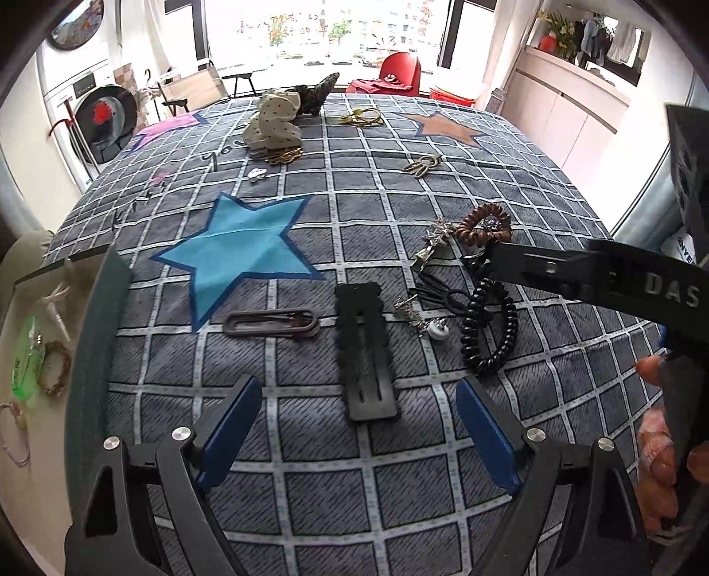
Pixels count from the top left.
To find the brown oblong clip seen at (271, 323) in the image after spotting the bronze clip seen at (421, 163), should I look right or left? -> Left
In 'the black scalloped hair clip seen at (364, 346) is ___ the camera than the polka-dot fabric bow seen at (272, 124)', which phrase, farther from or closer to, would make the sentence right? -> Closer to
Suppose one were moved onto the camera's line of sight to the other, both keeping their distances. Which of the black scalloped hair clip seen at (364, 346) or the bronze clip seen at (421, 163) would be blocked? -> The bronze clip
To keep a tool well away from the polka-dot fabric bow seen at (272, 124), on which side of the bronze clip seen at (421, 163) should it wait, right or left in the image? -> Right
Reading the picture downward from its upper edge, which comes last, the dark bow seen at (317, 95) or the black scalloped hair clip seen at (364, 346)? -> The black scalloped hair clip
